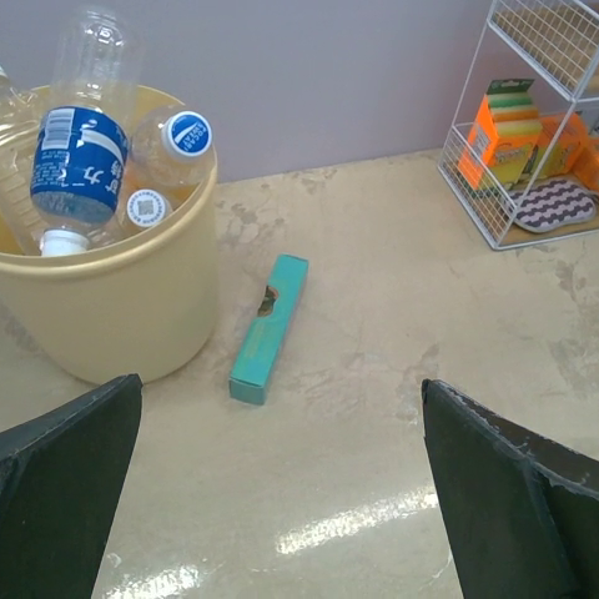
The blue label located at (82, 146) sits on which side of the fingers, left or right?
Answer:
left
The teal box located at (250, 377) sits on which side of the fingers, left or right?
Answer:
left
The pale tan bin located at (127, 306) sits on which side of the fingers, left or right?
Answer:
left
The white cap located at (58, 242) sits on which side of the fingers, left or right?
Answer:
left
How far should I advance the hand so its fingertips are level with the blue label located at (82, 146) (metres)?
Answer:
approx. 0.240 metres
